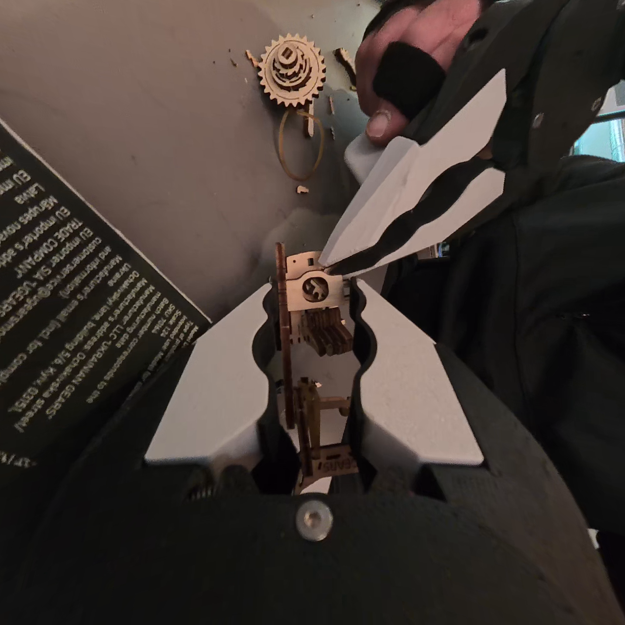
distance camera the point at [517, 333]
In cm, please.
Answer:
29.0 cm
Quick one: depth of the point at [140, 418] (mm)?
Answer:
71 mm
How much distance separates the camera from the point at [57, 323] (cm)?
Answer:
7.0 cm
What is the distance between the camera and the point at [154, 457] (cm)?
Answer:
6.3 cm
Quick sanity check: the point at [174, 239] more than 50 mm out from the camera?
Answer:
yep
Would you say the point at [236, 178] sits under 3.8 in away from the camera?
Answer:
nope
